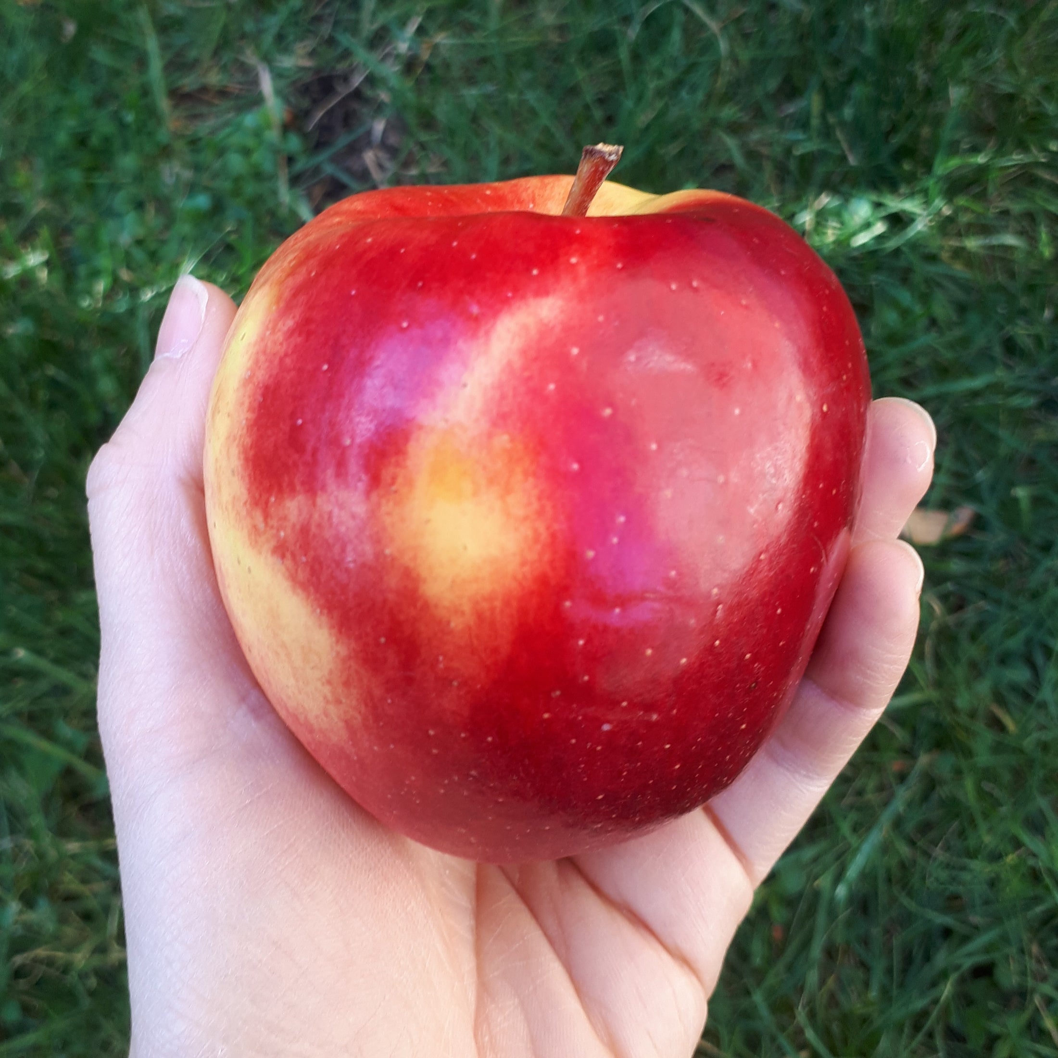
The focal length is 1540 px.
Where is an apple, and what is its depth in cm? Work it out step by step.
Location: (532, 496)
Edge pixels: (410, 835), (648, 195)
Size in pixels = √((648 − 410)² + (835 − 195)²) = 683 px
Actual size ≈ 8.1 cm
Distance = focal length × actual size / size in pixels = 1540 × 8.1 / 683 = 18.3 cm
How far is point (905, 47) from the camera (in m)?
0.29
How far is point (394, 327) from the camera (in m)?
0.18
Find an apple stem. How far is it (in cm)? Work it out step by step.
Location: (590, 177)
Edge pixels: (568, 216), (610, 143)
Size in pixels = √((610 − 568)² + (216 − 143)²) = 84 px
Actual size ≈ 1.1 cm
Distance = focal length × actual size / size in pixels = 1540 × 1.1 / 84 = 20.2 cm
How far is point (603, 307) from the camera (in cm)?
17.8
